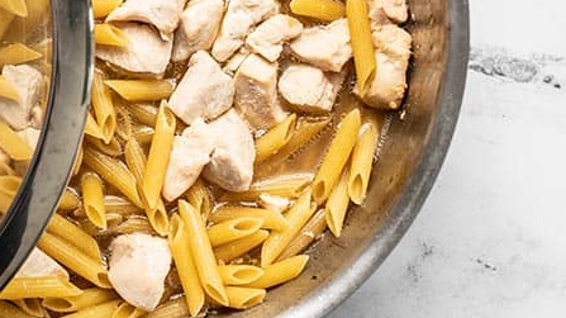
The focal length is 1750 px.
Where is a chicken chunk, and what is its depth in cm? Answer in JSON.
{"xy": [389, 67], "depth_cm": 70.2}
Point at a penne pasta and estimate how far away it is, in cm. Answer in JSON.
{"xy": [361, 37], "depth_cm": 69.7}
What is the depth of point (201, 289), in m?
0.68
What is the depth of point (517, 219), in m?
0.73
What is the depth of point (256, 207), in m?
0.71
